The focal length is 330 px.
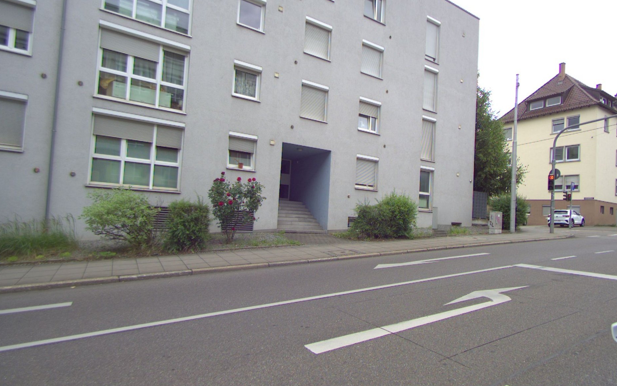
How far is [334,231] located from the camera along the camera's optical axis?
14.4 meters

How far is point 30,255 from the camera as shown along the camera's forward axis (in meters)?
7.94

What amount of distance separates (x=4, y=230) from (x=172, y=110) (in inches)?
227

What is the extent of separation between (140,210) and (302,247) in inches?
186

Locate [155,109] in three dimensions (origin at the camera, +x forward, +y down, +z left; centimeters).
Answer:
(1133, -277, 527)

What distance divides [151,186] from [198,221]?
10.2 feet

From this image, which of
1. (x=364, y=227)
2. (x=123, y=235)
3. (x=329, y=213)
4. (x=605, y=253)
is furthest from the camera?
(x=329, y=213)

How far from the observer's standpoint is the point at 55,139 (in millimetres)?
9955

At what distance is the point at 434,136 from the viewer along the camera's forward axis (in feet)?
61.2

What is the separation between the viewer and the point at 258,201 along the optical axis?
13.2m

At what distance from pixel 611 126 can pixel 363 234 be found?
36676 mm

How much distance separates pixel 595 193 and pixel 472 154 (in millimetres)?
19410

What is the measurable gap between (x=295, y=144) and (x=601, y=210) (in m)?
34.5

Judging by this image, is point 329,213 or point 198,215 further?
point 329,213

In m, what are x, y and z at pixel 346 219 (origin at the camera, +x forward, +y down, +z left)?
(15.80, 1.24, -1.86)

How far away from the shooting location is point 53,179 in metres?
9.93

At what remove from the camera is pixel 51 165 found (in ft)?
32.5

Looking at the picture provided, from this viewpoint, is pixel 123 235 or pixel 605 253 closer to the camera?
pixel 123 235

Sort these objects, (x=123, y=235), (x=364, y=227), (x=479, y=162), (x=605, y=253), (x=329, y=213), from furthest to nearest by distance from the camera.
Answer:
1. (x=479, y=162)
2. (x=329, y=213)
3. (x=364, y=227)
4. (x=605, y=253)
5. (x=123, y=235)

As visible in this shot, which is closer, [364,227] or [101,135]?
[101,135]

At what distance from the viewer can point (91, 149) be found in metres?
10.6

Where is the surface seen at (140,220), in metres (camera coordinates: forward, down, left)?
(8.90, 0.71, 4.57)

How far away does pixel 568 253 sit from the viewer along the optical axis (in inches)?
384
